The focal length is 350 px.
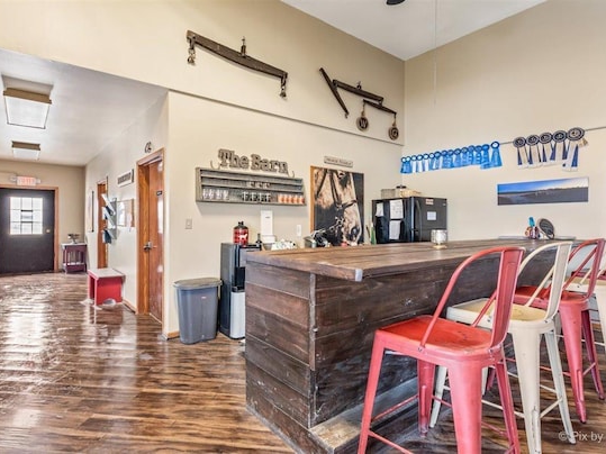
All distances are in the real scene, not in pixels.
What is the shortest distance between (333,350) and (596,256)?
1.70m

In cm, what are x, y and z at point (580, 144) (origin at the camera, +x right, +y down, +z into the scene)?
(318, -95, 406)

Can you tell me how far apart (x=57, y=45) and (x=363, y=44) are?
155 inches

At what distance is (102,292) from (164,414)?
3.39m

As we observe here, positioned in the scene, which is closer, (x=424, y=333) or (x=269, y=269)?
(x=424, y=333)

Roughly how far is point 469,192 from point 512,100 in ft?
4.21

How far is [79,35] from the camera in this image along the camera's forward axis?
3.03 metres

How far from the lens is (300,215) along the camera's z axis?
458cm

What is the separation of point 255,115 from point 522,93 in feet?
11.1

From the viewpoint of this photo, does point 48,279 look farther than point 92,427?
Yes

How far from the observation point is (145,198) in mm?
4478

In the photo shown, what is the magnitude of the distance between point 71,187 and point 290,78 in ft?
21.8

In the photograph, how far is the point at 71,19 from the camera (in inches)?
117

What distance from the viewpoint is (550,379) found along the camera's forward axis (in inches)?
102

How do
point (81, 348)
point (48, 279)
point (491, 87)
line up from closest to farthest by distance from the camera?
point (81, 348) → point (491, 87) → point (48, 279)

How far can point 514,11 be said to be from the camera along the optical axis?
4521 mm

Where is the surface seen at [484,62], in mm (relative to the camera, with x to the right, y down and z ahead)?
(2493, -2269, 4876)

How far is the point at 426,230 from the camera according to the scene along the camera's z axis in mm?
4911

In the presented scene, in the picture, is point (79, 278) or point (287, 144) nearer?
point (287, 144)

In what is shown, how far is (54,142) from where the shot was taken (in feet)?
19.5

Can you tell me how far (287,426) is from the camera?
6.06ft

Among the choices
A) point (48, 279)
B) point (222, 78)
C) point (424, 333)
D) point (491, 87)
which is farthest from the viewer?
point (48, 279)

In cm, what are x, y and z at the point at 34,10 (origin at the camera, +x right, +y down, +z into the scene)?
(-216, -174, 283)
